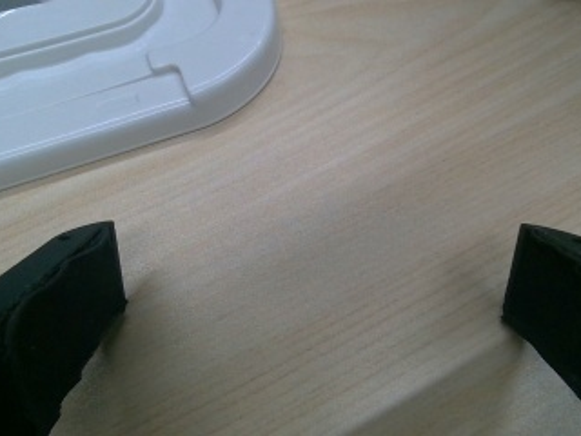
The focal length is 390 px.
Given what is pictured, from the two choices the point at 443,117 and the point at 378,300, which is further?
the point at 443,117

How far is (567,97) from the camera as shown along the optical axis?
0.130m

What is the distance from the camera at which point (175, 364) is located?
0.090m

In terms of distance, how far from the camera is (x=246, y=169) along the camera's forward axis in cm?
11.4

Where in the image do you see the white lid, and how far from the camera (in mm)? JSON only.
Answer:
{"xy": [64, 82], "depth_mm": 117}

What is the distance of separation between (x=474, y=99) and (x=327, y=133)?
5.0 centimetres

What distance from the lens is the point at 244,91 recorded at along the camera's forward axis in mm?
119

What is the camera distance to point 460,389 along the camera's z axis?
0.295ft

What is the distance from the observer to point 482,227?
0.355 ft

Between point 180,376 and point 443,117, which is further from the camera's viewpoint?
point 443,117

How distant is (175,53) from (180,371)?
0.089 meters

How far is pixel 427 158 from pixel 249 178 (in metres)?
0.053

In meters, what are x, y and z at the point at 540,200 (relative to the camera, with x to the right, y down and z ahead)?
(0.070, -0.005, 0.113)

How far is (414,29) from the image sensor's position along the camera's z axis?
0.463 feet

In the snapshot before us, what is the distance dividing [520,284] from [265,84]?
3.59 inches

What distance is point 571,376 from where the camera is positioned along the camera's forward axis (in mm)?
72

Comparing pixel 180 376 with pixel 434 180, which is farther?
pixel 434 180

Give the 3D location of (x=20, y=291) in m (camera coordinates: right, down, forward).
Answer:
(-0.042, 0.011, 0.059)
